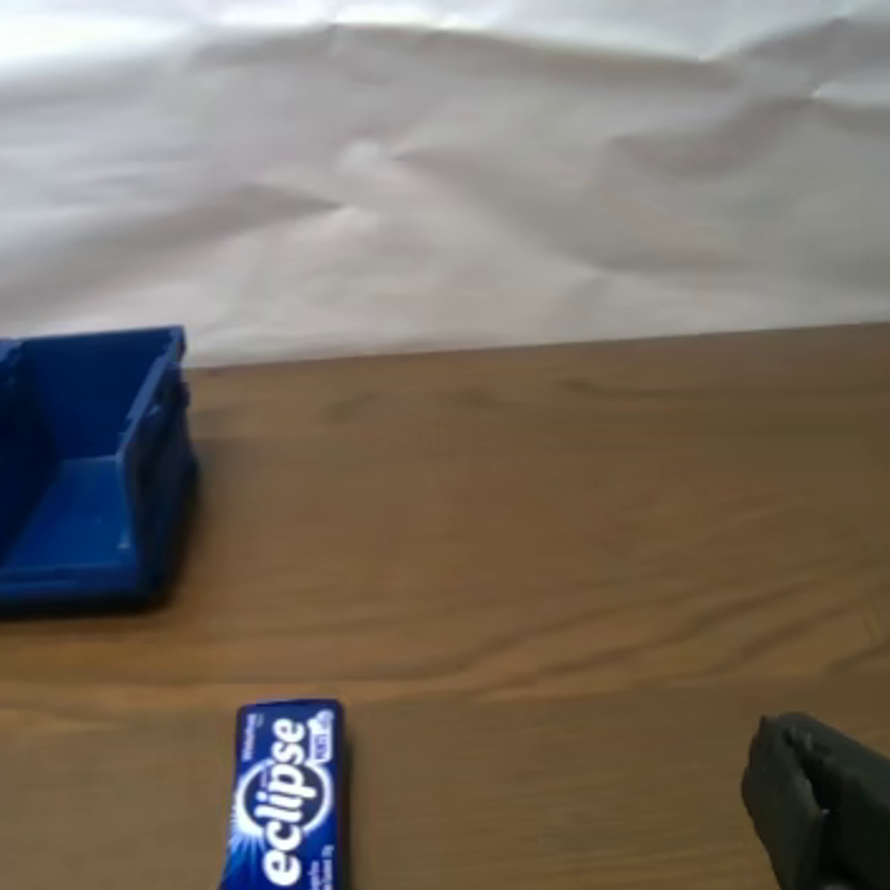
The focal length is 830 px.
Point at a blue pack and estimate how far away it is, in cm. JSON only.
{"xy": [290, 780], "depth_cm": 26.8}
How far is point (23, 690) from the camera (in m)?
0.342
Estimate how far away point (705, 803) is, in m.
0.279
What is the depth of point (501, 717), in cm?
31.6
